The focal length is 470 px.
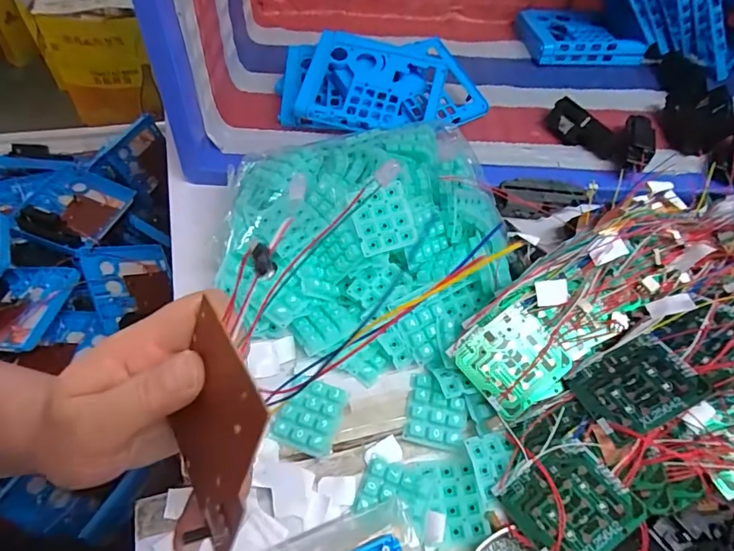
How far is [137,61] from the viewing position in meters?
1.339

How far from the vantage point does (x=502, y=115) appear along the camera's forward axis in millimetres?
630

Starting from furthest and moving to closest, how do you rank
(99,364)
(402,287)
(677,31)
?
(677,31) > (402,287) > (99,364)

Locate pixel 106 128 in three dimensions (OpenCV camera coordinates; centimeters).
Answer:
(-52.8, -29.8, 94.6)

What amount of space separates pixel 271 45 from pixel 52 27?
2.994ft

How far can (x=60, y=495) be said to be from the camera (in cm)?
60.3

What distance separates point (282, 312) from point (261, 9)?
599 mm

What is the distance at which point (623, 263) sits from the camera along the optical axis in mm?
391

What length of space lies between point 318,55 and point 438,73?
15.0cm

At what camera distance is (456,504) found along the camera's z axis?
1.155 feet

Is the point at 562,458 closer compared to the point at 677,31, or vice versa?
the point at 562,458

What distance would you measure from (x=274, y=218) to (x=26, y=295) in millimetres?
485

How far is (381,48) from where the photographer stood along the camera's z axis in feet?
1.877

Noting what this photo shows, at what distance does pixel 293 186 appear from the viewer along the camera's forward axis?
44.9 cm

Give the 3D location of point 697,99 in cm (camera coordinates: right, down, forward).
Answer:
(44.5, -23.7, 63.1)

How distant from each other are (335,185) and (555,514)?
318 millimetres

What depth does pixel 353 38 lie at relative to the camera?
578 millimetres

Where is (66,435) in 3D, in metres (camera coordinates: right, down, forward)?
(-0.124, 0.066, 0.192)

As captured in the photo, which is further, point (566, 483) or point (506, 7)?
point (506, 7)

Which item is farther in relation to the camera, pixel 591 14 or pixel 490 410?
pixel 591 14

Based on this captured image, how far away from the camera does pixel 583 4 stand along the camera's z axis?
771mm

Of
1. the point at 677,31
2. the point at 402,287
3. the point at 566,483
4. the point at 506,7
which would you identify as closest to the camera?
the point at 566,483

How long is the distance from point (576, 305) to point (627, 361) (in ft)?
0.184
